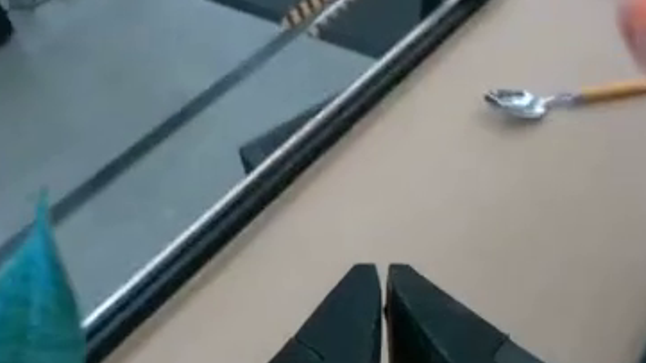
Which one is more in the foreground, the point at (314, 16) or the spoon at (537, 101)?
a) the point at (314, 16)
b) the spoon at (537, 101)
b)
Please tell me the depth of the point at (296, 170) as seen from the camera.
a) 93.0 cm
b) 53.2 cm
b)
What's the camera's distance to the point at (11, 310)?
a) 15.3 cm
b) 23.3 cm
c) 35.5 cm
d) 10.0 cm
b)
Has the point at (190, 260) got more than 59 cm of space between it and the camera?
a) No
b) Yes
a)
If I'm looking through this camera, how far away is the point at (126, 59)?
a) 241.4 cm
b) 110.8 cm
a)
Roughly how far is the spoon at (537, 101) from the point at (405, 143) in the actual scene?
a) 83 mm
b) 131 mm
b)
